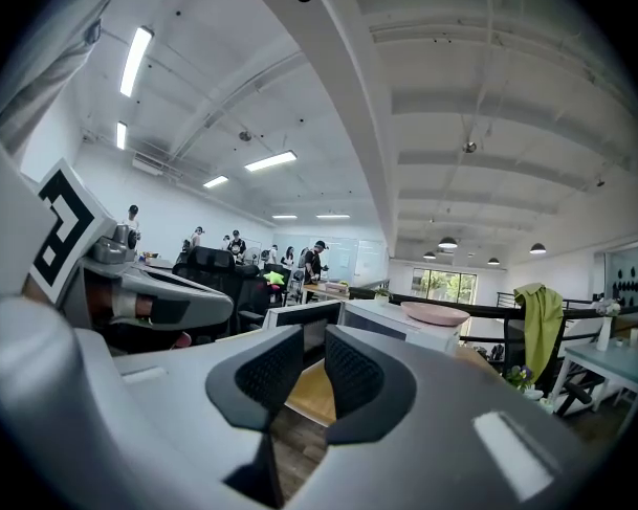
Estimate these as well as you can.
estimated 3D distance, the surface at [227, 113] to the surface at [377, 206] (metres): 3.0
lens-to-surface at [377, 206] distance (metres): 2.3
the surface at [300, 192] camera range (metres): 5.1
depth at the surface at [391, 318] (metres): 0.5
deeper of the surface at [260, 208] and the surface at [227, 113]: surface at [260, 208]
farther of the surface at [325, 220] and the surface at [242, 111]: surface at [325, 220]
